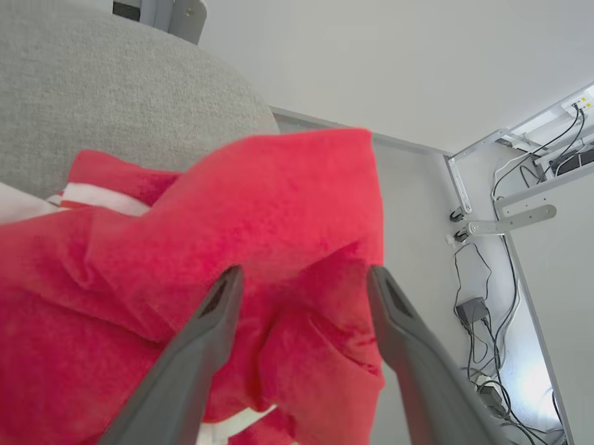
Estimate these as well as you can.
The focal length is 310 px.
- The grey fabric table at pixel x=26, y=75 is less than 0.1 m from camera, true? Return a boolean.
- False
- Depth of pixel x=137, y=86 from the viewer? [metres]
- About 0.245 m from the camera.
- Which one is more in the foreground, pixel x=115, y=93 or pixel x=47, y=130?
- Looks like pixel x=47, y=130.
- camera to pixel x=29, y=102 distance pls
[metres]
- The depth is 0.195 m.
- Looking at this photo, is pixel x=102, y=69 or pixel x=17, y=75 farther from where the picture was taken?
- Pixel x=102, y=69, it's more distant.
